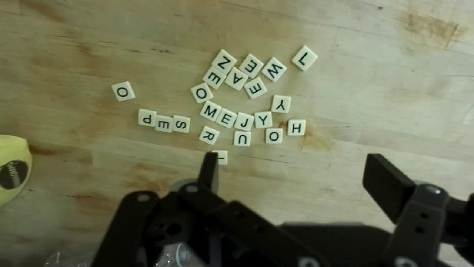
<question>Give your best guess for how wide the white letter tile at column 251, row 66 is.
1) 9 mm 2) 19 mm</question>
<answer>2</answer>
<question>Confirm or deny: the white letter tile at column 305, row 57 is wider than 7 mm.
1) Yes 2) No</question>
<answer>1</answer>
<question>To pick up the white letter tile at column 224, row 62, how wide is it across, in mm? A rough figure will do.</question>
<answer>18 mm.</answer>
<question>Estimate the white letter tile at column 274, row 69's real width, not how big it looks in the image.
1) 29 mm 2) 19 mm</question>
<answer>2</answer>
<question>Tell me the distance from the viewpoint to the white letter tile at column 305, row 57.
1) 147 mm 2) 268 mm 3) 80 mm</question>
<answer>2</answer>
